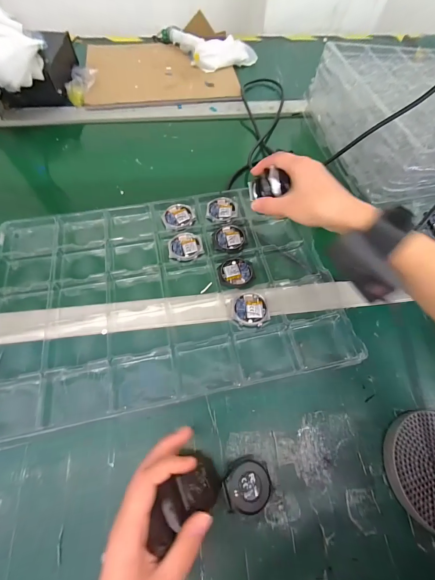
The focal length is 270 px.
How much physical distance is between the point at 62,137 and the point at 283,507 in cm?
74.8

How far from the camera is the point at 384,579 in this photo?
0.25 m

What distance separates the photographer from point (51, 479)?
27.3 cm

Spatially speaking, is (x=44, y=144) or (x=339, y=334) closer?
(x=339, y=334)

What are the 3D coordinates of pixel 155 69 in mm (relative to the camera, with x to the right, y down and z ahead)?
(-137, -485, 596)

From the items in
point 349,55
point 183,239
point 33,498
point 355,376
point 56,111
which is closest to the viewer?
point 33,498

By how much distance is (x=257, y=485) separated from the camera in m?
0.27

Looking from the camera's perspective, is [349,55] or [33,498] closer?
[33,498]

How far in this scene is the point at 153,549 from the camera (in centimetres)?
21.3

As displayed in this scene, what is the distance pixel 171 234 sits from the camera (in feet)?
1.35

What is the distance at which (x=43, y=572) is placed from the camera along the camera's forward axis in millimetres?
241

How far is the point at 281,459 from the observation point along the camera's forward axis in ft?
0.95

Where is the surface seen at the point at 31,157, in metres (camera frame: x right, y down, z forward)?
(-0.401, -0.285, 0.583)

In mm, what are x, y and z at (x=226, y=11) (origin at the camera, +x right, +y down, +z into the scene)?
(44, -1312, 1277)

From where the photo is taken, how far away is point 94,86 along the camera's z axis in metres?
0.54

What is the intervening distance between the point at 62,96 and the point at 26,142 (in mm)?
122

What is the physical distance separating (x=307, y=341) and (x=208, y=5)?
1697 mm

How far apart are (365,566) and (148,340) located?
1.010 ft

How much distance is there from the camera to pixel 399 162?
14.86 inches

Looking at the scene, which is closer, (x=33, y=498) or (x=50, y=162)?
(x=33, y=498)

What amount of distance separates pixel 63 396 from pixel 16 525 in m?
0.12

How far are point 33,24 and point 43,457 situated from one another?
1858mm

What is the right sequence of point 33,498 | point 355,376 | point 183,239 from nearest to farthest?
point 33,498, point 355,376, point 183,239
